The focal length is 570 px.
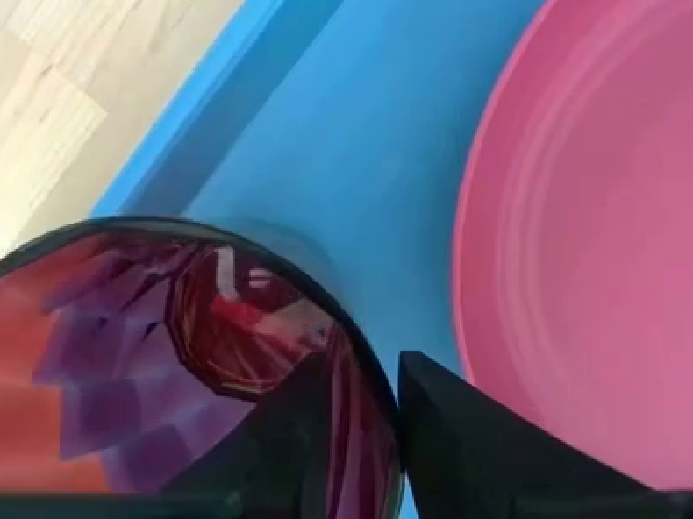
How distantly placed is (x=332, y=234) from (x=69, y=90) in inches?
4.45

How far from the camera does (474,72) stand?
22.7 cm

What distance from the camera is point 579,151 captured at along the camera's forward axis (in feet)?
0.75

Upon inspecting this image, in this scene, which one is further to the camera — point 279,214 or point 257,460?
point 279,214

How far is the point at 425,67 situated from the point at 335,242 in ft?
0.25

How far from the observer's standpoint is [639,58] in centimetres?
21.8

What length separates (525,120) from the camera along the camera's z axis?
213 mm

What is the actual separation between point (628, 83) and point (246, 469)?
218 mm

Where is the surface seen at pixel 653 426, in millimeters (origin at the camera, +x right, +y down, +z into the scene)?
(130, 72, 248)

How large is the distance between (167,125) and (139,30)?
4.6 cm

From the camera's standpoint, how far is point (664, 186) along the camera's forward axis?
23.8 centimetres

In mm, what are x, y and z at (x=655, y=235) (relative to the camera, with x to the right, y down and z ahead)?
(126, -9, 242)

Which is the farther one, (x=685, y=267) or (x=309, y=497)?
(x=685, y=267)

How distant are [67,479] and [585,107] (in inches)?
8.33

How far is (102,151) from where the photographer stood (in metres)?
0.21

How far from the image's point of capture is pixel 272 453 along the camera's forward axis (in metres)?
0.07

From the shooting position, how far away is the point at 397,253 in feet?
0.74

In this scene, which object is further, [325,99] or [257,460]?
[325,99]

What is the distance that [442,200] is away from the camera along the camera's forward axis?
0.752ft

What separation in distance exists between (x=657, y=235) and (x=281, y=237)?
154mm

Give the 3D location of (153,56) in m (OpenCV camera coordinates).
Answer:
(-0.073, -0.076, 0.210)
